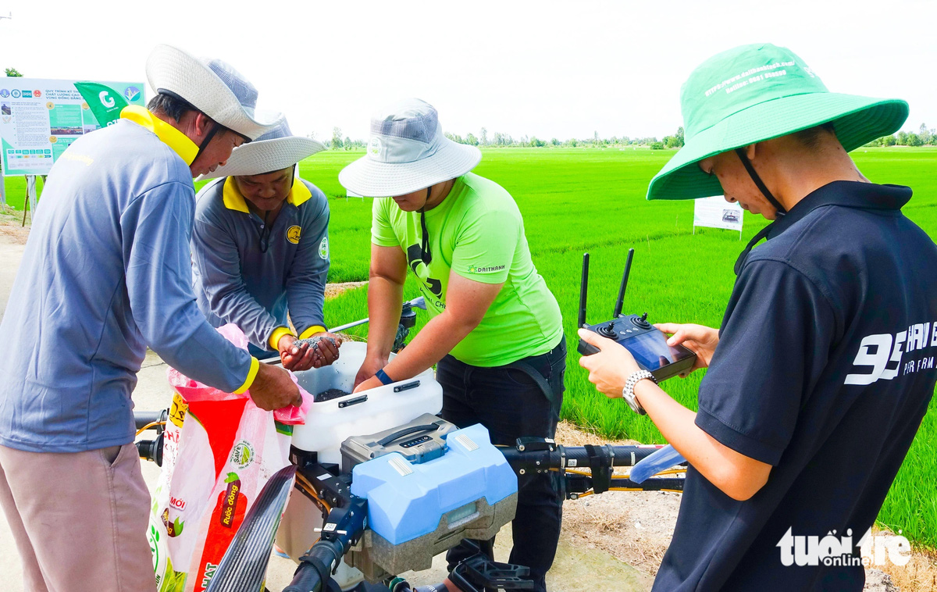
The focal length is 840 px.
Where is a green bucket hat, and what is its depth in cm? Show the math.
Position in the image: (762, 112)
Edge pixels: (651, 180), (906, 103)
Size in the image = sqrt((906 - 651)**2 + (180 - 103)**2) = 266 px
Physical size ~ 42.1 cm
Distance = focal length * physical size / size in the image = 840 * 42.1 / 266 = 132.9 cm
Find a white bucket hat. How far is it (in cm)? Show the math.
Position in the image: (407, 153)
Edge pixels: (338, 175), (475, 147)
Size in the image = sqrt((475 - 338)**2 + (175 - 147)**2) = 140 px
Physical size ~ 33.5 cm
Distance = focal length * physical size / size in the image = 840 * 33.5 / 140 = 201.0 cm
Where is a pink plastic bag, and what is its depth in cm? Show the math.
Position in the image: (215, 394)
Edge pixels: (170, 368), (309, 408)
Size in the image = sqrt((309 - 170)**2 + (408 - 368)**2) = 145 px
Physical size ~ 30.5 cm
Distance = focal length * physical size / size in the image = 840 * 30.5 / 145 = 176.7 cm
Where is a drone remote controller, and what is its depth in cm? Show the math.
Position in the image: (634, 333)
Edge pixels: (580, 285), (679, 372)
Size in the image = sqrt((679 - 580)**2 + (372 - 285)**2) = 132 px
Physical size ~ 25.8 cm
Distance = focal length * physical size / size in the image = 840 * 25.8 / 132 = 164.2 cm
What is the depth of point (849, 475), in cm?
127.1
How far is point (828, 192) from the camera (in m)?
1.216
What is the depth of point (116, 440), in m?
1.689
